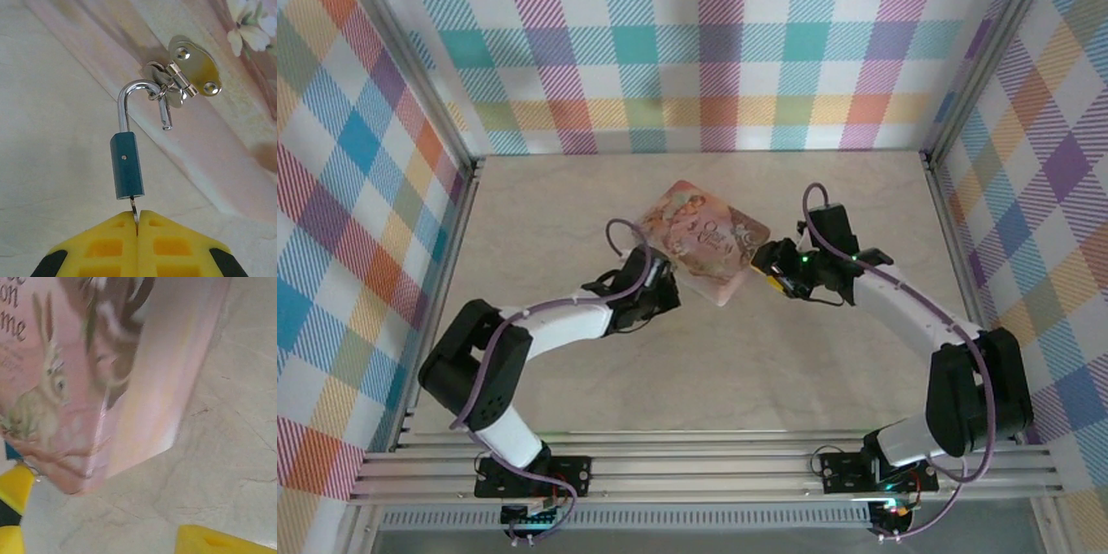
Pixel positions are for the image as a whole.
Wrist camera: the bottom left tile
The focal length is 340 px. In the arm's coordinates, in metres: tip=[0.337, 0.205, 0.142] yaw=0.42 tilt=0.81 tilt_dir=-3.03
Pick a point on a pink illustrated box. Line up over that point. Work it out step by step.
Pink illustrated box: pixel (54, 318)
Going straight down, the gripper lands at: (269, 437)
Error right in the picture ≈ -0.072 m
Error up in the picture ≈ 0.063 m
Picture right, in the arm's axes = (cos(yaw), sin(yaw)) = (cos(0.42), sin(0.42)) = (0.913, 0.408)
Picture up, in the arm's axes = (-sin(yaw), cos(yaw)) = (-0.408, 0.913)
Move = error right × picture right + error up × picture up = -0.072 × (0.913, 0.408) + 0.063 × (-0.408, 0.913) = (-0.091, 0.028) m
Goal = tip + move = (0.337, 0.205) + (-0.091, 0.028) = (0.246, 0.233) m
Distance to move = √((-0.091)² + 0.028²) = 0.095 m
Lined up before the move (within 0.02 m)? 0.095 ≥ 0.02, so no
